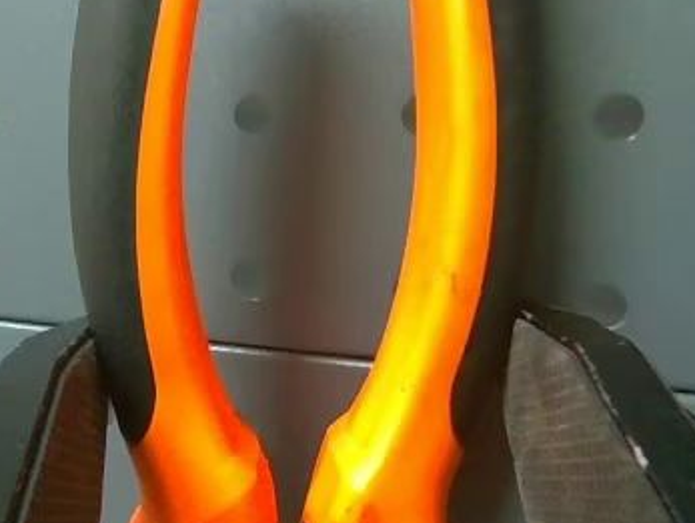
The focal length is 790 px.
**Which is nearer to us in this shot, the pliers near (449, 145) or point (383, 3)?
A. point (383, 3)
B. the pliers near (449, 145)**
B

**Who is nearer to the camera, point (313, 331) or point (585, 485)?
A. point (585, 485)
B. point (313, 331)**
A

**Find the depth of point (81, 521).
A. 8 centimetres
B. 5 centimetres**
A

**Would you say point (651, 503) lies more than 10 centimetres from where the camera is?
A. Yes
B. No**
B

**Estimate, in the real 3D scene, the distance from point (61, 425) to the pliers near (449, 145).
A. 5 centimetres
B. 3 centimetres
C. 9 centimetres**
A

